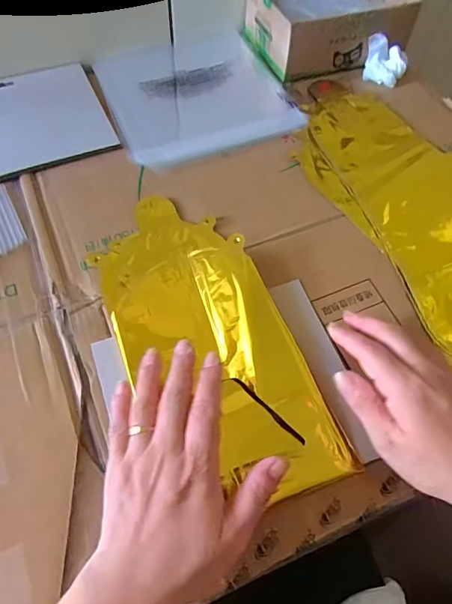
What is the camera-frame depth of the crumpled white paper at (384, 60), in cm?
55.8
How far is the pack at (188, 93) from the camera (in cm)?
54.7
